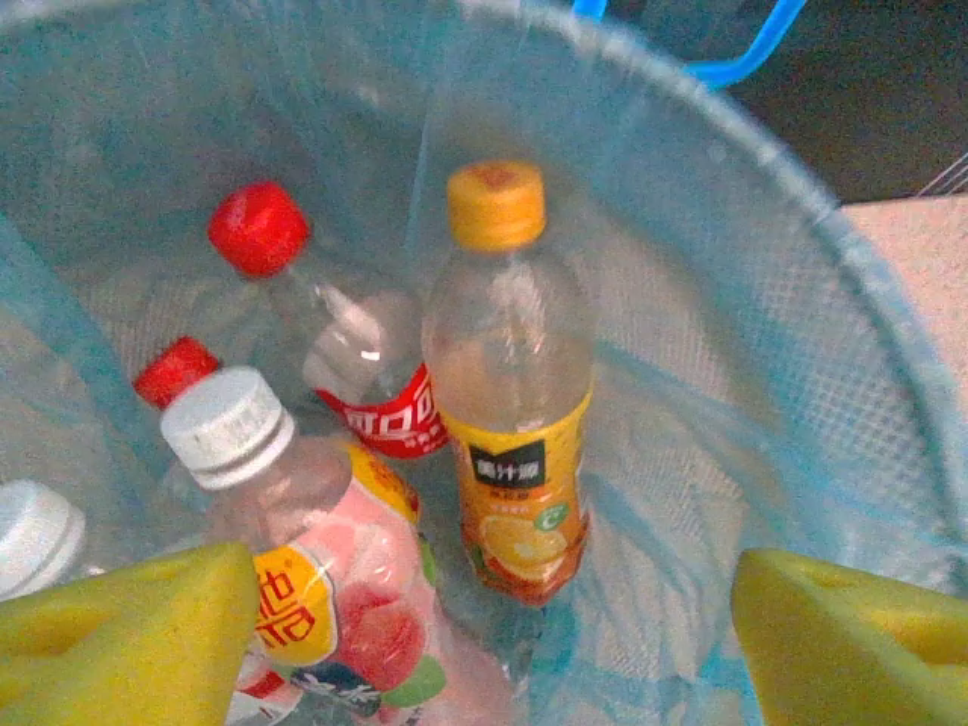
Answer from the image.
the red-capped bottle at [351, 318] camera range = 0.230 m
the orange juice bottle at [508, 336] - width = 0.059 m
the orange juice bottle at [508, 336] depth estimate = 0.198 m
